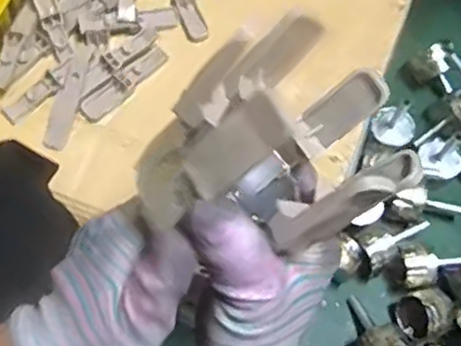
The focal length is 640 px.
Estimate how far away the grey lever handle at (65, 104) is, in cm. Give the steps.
Edge pixels: (83, 44), (51, 150)
True size ≈ 10.4 cm
Apparent size = √((83 - 51)² + (150 - 44)²) = 111 px
Depth = focal length × true size / apparent size = 640 × 10.4 / 111 = 60.0 cm
